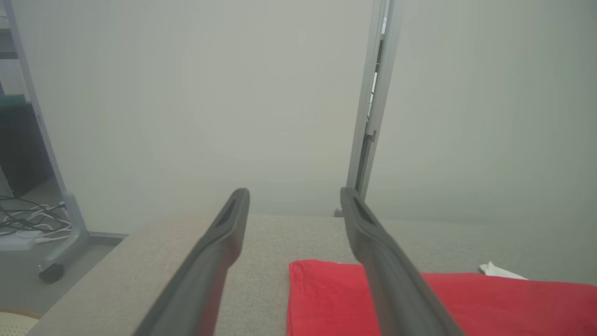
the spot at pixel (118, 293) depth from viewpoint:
283 mm
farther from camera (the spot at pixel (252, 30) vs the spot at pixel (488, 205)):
the spot at pixel (488, 205)
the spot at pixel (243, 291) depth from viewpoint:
293 mm
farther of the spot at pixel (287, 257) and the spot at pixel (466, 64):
the spot at pixel (466, 64)
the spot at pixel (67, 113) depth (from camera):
651 mm
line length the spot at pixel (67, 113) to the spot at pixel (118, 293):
679 mm
